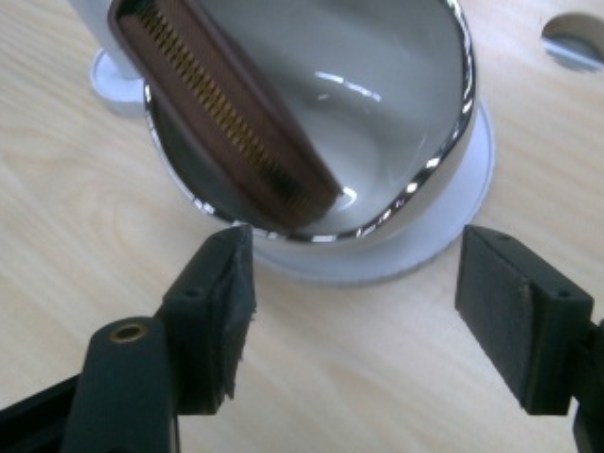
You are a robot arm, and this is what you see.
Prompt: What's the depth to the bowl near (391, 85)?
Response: 19.1 cm

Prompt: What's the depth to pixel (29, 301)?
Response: 23.0 cm

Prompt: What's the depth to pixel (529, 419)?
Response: 18.2 cm

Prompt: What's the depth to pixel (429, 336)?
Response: 20.0 cm

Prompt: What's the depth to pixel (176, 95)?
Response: 11.9 cm

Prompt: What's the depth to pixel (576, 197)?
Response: 22.6 cm

